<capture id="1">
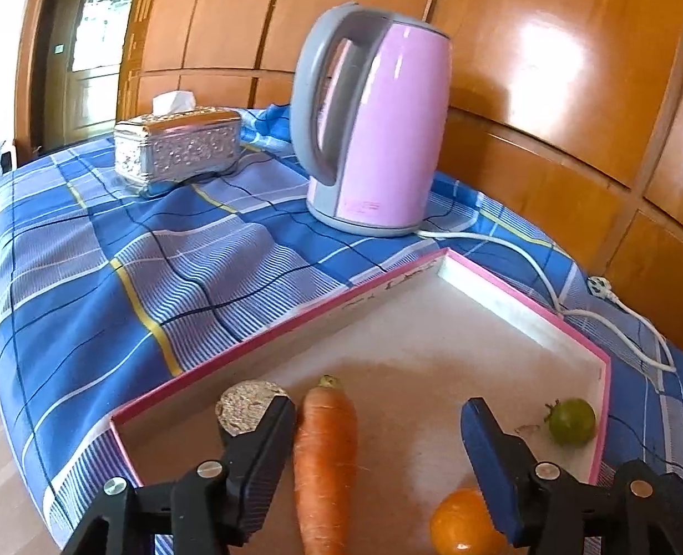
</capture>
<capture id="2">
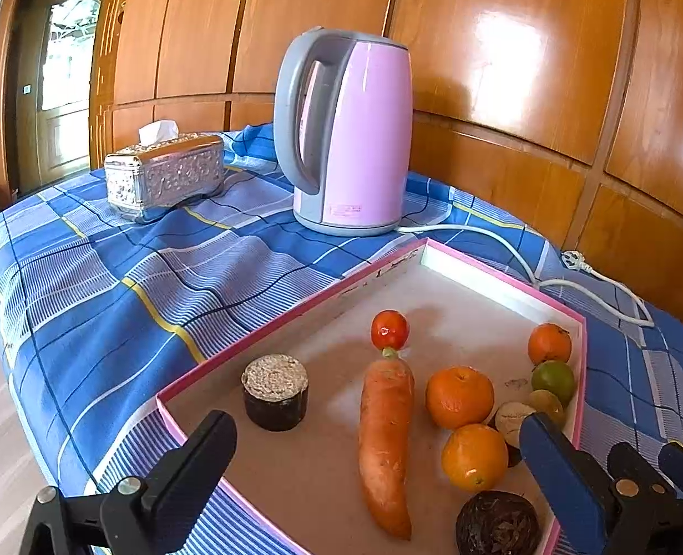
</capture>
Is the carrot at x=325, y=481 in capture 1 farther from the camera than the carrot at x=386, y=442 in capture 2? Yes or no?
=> No.
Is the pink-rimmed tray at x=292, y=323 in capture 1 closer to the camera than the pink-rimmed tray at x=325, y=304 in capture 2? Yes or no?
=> Yes.
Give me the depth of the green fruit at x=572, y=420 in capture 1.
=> 15.9 centimetres.
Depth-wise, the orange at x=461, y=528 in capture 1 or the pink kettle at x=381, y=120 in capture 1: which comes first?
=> The orange.
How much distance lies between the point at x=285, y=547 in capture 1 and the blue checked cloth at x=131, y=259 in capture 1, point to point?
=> 24.2 centimetres.
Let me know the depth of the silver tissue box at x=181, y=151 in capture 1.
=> 40.1 centimetres.
